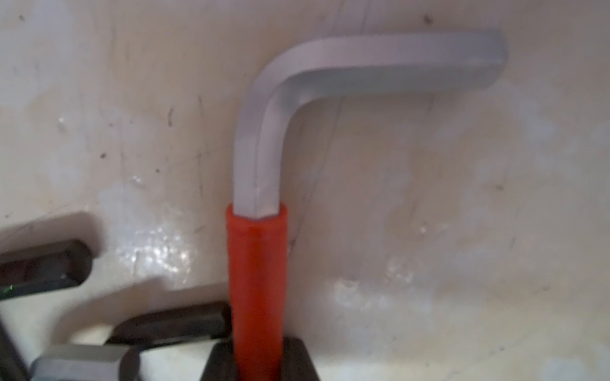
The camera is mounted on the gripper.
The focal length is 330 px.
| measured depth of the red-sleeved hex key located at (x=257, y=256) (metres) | 0.072 |
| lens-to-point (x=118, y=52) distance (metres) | 0.067 |
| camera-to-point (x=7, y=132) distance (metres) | 0.069 |
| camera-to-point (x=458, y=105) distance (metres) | 0.079 |
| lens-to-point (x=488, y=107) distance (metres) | 0.080 |
